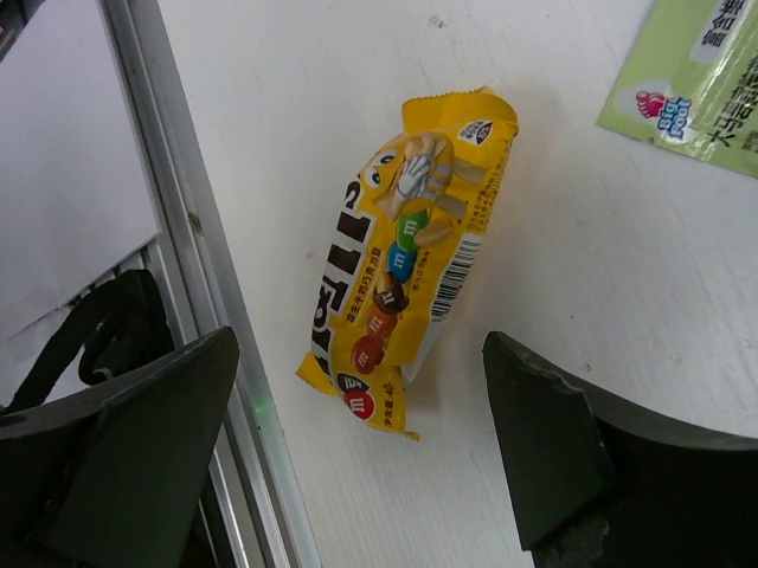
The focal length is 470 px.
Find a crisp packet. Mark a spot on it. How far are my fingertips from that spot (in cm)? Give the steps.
Where the fingertips would meet: pixel (359, 342), depth: about 14.9 cm
Crisp packet: pixel (417, 206), depth: about 13.6 cm
Forward = object depth - fingertip depth = 13.6 - 14.9 = -1.3 cm
Right of the fingertips: about 1.7 cm
Down from the fingertips: about -4.1 cm
Total distance = sqrt(forward^2 + right^2 + down^2) = sqrt((-1.3)^2 + 1.7^2 + (-4.1)^2) = 4.6 cm
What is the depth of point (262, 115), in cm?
21.7
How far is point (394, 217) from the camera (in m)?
0.140
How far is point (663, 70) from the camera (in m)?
0.135
